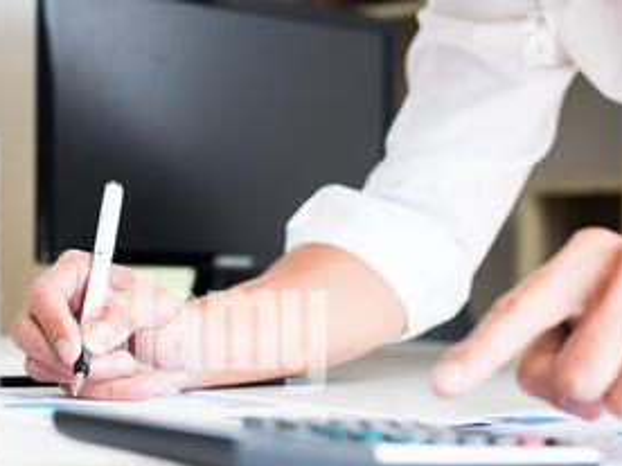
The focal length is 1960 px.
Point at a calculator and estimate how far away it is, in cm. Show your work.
Position in the image: (339, 451)
Edge pixels: (55, 424), (596, 464)
Size in the image = sqrt((596 - 55)^2 + (464 - 424)^2) = 542 px
Physical size: about 18.5 cm
Depth = focal length * physical size / size in the image = 1960 * 18.5 / 542 = 66.9 cm
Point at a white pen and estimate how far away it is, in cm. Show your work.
Position in the image: (100, 271)
Edge pixels: (75, 395), (116, 183)
Size in the image = sqrt((116 - 75)^2 + (395 - 183)^2) = 216 px
Physical size: about 11.2 cm
Depth = focal length * physical size / size in the image = 1960 * 11.2 / 216 = 101.6 cm
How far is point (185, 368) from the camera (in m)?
1.092
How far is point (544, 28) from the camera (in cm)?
128.3
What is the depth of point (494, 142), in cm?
128.8
